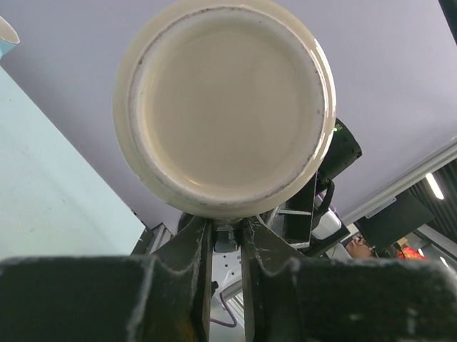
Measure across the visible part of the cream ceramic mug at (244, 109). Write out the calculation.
Actual span ≈ 8.2 cm
Edge pixels: (113, 109), (334, 109)
Span in the image = 334 − 113 = 221 px
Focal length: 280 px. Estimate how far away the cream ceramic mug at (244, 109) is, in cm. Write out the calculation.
Distance = focal length × actual span ÷ span in the image = 280 × 8.2 ÷ 221 = 10.4 cm
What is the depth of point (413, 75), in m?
0.742
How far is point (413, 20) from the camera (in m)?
0.701
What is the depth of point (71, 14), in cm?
64.3
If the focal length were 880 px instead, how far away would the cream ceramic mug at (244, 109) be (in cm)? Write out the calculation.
Distance = focal length × actual span ÷ span in the image = 880 × 8.2 ÷ 221 = 32.7 cm
